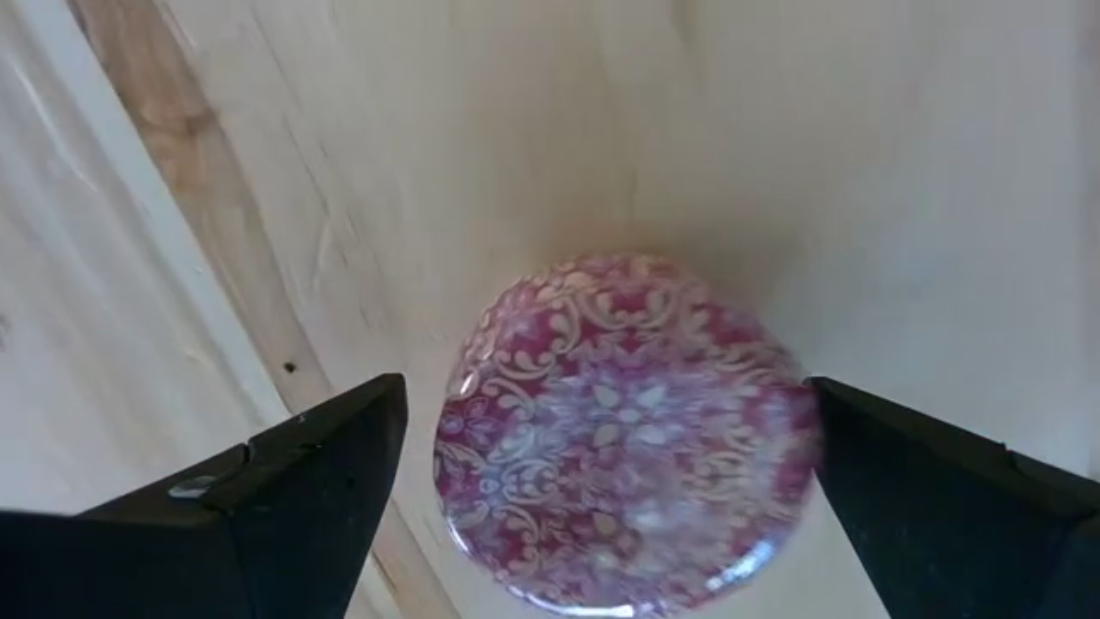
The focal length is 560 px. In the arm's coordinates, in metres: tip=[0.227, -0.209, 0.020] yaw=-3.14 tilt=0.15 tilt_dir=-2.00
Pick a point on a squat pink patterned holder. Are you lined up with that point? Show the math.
Squat pink patterned holder: at (628, 439)
Going straight down, the gripper lands at: (605, 412)
Offset right in the image ≈ 0.000 m
Offset up in the image ≈ 0.006 m (measured parallel to the ground, though from here the point appears below the landing spot)
Image right, in the arm's axes = (cos(yaw), sin(yaw)) = (cos(-3.14), sin(-3.14)) = (-1.000, -0.002)
Image up, in the arm's axes = (-sin(yaw), cos(yaw)) = (0.002, -1.000)
Move = offset right × image right + offset up × image up = 0.000 × (-1.000, -0.002) + 0.006 × (0.002, -1.000) = (0.000, -0.006) m
Target = tip + move = (0.227, -0.209) + (0.000, -0.006) = (0.227, -0.215) m
Distance to move = √(0.000² + (-0.006)²) = 0.006 m
Lined up (within 0.02 m)? 0.006 < 0.02, so yes
